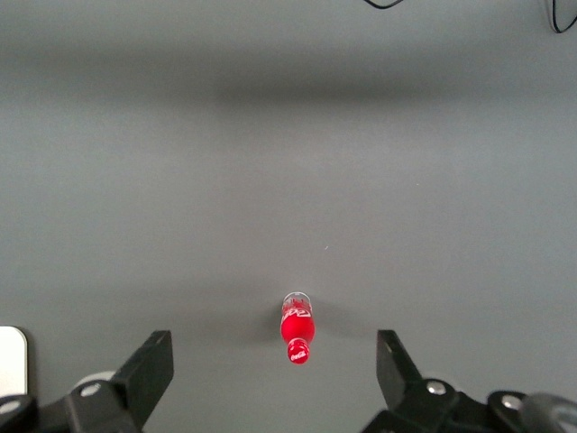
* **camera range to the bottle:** 54.2 centimeters
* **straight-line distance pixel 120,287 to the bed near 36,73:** Bed not visible
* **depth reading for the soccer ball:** Not found
